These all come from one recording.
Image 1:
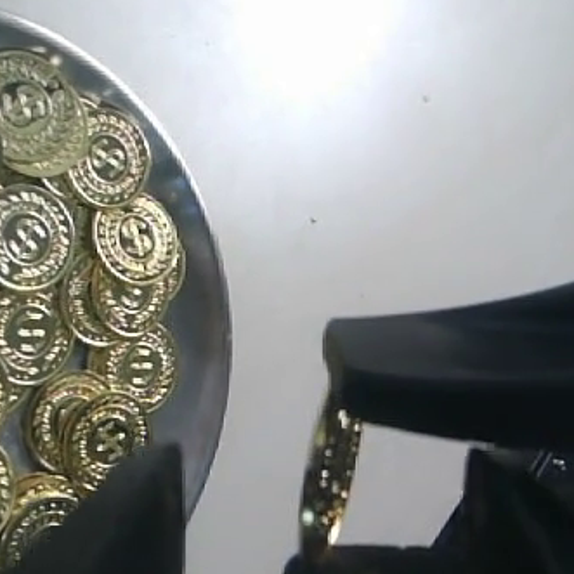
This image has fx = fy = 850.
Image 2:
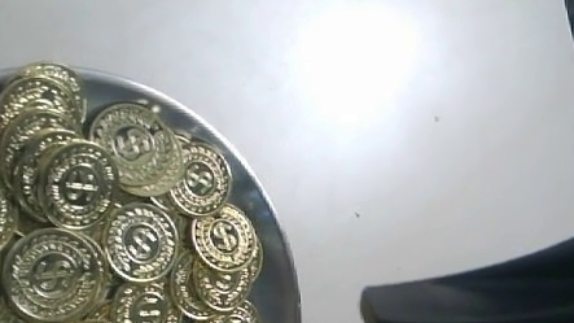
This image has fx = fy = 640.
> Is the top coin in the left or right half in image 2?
left
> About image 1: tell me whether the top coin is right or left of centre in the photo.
left
